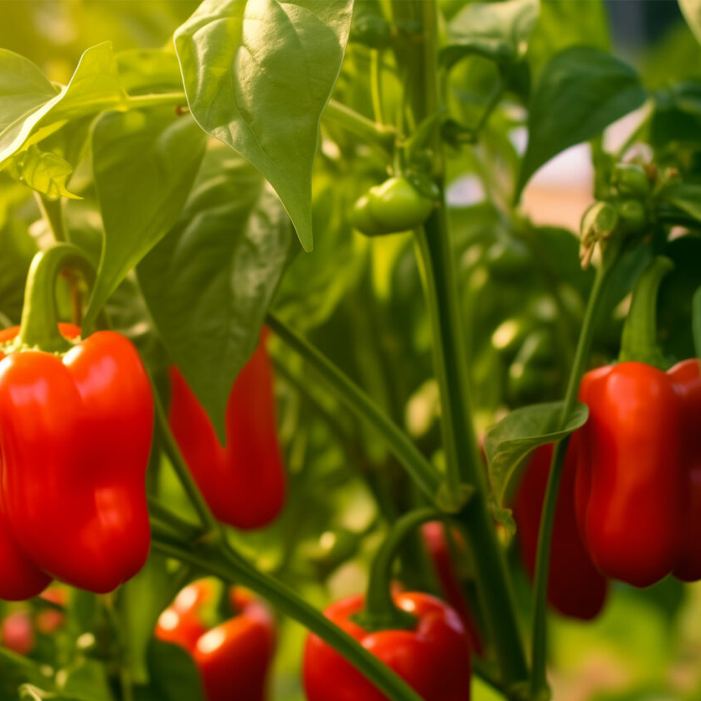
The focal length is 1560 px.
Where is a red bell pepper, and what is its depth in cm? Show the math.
Pixel: (48, 448)
Edge pixels: (38, 255), (59, 579)
Size in the image = sqrt((59 - 38)^2 + (579 - 255)^2) = 325 px
Real size: about 11.5 cm
Distance = focal length * real size / size in the image = 1560 * 11.5 / 325 = 55.2 cm
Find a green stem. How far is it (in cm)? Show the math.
Pixel: (550, 496)
Edge pixels: (530, 693), (602, 271)
Size in the image = sqrt((602 - 530)^2 + (693 - 271)^2) = 428 px
Real size: about 16.0 cm
Distance = focal length * real size / size in the image = 1560 * 16.0 / 428 = 58.3 cm
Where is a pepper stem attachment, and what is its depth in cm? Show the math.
Pixel: (385, 573)
Edge pixels: (373, 630), (410, 511)
Size in the image = sqrt((410 - 373)^2 + (630 - 511)^2) = 125 px
Real size: about 5.3 cm
Distance = focal length * real size / size in the image = 1560 * 5.3 / 125 = 66.1 cm
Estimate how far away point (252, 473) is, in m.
0.678
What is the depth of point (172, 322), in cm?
55.4
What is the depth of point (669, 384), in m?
0.550
